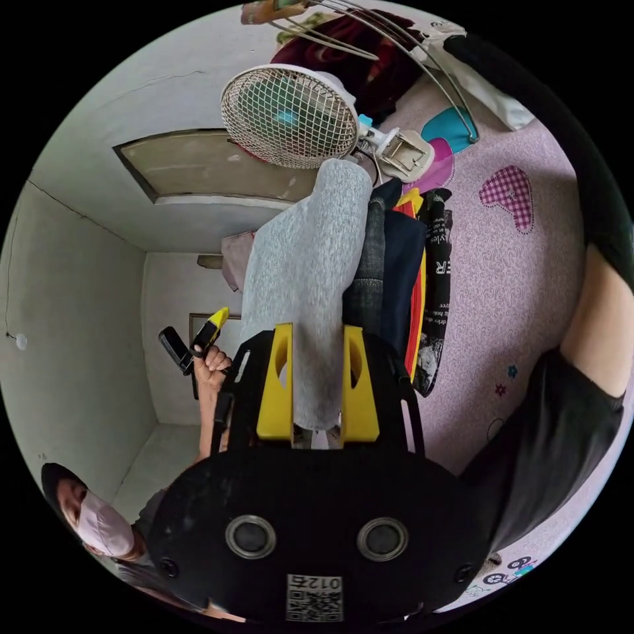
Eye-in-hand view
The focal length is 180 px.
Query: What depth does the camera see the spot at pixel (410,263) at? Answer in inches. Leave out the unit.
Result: 10.9
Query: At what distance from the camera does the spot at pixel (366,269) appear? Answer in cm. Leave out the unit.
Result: 27.0
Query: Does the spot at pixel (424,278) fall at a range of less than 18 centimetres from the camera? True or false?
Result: false
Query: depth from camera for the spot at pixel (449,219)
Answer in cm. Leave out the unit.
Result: 27.2
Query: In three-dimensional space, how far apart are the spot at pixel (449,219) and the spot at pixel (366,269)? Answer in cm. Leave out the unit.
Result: 21.6
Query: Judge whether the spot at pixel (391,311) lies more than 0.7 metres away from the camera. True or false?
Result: false
